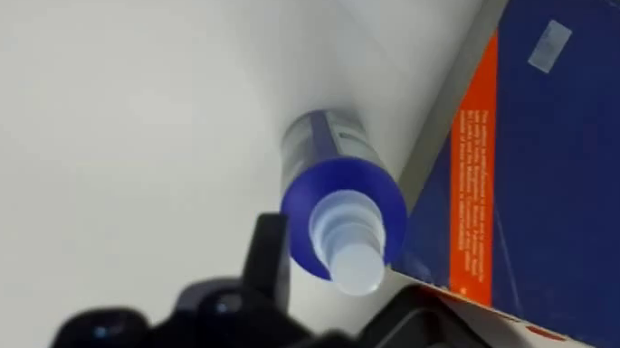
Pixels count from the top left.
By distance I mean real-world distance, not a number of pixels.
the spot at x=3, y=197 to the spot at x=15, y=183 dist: 0.011 meters
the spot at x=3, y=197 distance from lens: 0.404 meters
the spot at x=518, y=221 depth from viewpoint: 0.369 meters
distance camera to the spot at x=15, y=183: 0.402 meters
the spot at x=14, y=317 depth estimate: 0.422 meters
